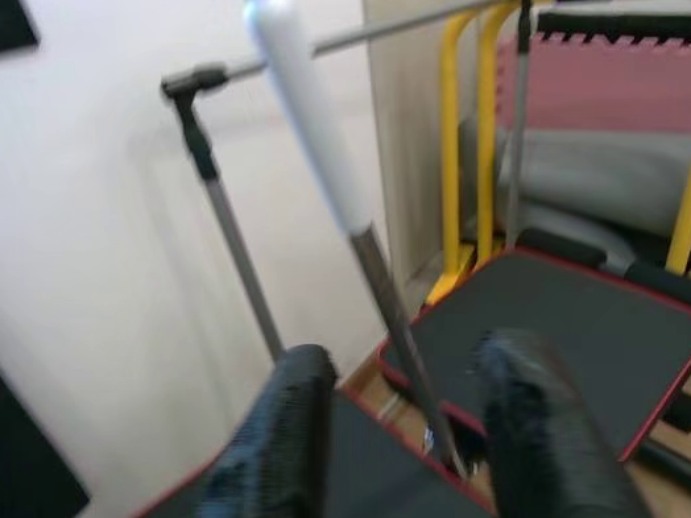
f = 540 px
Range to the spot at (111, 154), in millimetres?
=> About 642 millimetres
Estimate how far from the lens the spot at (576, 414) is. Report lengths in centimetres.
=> About 7.0 centimetres
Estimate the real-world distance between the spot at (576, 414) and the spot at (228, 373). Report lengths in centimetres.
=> About 85.1 centimetres
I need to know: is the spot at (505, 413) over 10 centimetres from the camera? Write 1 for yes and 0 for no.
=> 0
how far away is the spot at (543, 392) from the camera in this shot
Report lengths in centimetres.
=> About 7.5 centimetres
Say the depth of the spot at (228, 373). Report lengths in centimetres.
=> About 87.5 centimetres
